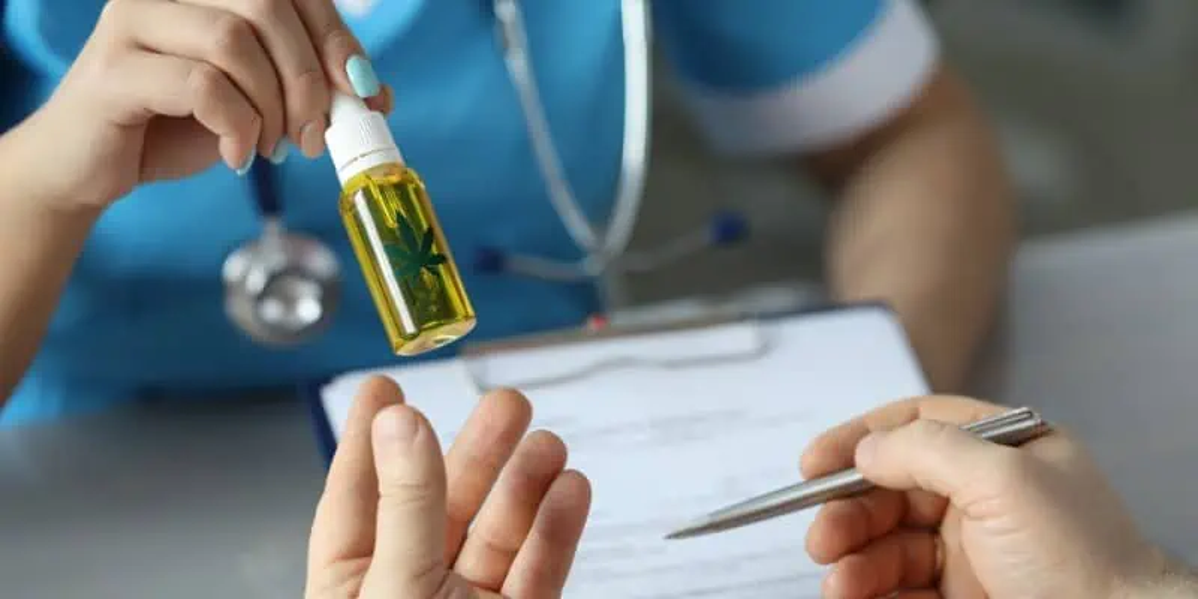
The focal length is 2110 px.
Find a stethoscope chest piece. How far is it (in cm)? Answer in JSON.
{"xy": [282, 286], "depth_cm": 76.8}
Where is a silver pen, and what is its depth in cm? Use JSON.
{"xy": [849, 479], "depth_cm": 66.2}
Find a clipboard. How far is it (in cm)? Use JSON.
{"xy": [614, 361], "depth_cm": 75.7}
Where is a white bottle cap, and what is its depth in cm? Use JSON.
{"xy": [358, 138], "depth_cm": 64.6}
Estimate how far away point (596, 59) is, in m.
0.855
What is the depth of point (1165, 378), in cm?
83.1
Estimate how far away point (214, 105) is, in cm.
65.5
